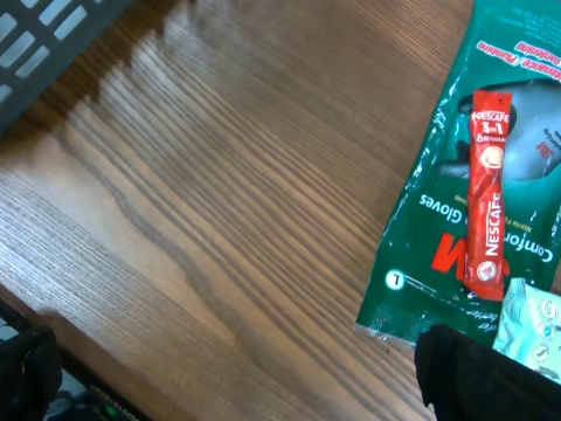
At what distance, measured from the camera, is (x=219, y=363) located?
29.1 centimetres

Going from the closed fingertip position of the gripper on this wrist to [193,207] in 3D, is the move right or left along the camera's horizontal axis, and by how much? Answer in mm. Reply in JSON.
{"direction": "left", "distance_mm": 59}

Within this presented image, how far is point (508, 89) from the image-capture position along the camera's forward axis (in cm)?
30.3

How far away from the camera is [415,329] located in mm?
289

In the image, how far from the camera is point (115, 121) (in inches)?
11.46

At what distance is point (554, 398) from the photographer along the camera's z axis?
64 mm

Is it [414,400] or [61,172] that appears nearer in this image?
[61,172]

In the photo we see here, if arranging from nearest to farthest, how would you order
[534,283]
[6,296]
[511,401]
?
[511,401] < [6,296] < [534,283]

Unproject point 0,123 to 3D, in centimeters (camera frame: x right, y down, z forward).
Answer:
(-20.5, -6.4, 25.8)

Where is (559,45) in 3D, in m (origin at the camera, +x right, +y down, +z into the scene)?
(0.212, -0.127, 0.310)

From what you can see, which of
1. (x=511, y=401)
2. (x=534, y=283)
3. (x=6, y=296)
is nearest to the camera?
(x=511, y=401)

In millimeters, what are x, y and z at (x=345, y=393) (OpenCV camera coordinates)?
(50, 143, 300)

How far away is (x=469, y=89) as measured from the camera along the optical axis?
0.991 feet

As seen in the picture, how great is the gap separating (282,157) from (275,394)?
0.609ft

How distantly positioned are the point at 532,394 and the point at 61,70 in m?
0.325

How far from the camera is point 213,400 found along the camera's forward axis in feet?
0.950

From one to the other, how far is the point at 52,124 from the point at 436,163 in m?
0.301

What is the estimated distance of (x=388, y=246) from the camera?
29.3cm

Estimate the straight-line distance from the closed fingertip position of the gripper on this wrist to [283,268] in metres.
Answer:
0.205

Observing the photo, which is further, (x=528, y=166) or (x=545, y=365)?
(x=528, y=166)

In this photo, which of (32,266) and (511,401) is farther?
(32,266)

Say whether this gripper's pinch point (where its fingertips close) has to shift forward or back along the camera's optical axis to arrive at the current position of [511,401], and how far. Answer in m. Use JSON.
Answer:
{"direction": "back", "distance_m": 0.024}

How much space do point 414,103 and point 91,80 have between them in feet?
0.853

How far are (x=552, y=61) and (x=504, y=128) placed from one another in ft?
0.215

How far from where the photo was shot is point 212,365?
0.954ft

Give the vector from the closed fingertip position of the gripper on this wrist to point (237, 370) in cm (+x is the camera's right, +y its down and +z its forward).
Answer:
(-2.3, 9.0, 19.8)

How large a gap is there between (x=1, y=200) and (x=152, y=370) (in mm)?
179
